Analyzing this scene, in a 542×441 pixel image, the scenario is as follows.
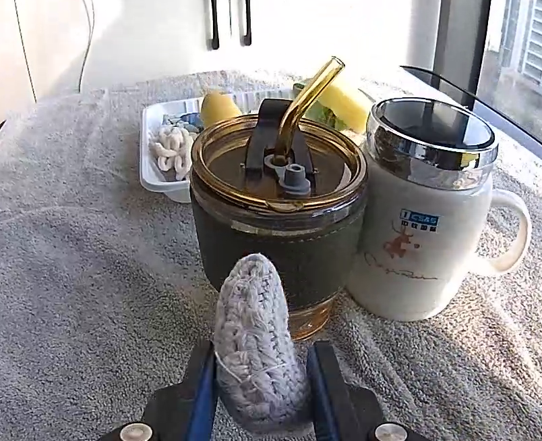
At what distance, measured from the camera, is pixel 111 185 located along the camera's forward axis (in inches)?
15.00

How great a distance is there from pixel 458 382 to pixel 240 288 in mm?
170

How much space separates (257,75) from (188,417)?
62.7 centimetres

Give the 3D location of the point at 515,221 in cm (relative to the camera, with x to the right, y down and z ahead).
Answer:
(22.7, -0.3, 33.9)

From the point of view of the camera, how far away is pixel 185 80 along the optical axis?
0.634 meters

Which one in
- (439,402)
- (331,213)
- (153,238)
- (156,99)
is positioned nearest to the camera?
(331,213)

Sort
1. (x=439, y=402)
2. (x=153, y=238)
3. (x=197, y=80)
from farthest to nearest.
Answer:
(x=197, y=80) > (x=153, y=238) > (x=439, y=402)

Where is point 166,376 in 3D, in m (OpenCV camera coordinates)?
(-0.060, 0.088, 0.219)

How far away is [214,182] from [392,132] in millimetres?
92

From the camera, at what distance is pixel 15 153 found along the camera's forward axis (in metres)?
0.456

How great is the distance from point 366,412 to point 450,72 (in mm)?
910

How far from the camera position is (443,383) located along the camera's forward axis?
21.4 cm

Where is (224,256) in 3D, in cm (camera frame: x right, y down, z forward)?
(-2.2, 1.7, 19.5)

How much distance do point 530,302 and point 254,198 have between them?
9.01 inches

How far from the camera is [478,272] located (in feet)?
0.840

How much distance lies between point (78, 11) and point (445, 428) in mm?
765

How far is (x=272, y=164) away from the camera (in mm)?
200

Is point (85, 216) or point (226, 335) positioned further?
point (85, 216)

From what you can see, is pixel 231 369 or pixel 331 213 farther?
pixel 331 213

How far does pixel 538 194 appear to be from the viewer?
1.237 ft

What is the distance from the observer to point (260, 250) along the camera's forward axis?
18.3 centimetres

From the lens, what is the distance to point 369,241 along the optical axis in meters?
0.231

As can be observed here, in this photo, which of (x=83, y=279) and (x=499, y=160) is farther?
(x=499, y=160)
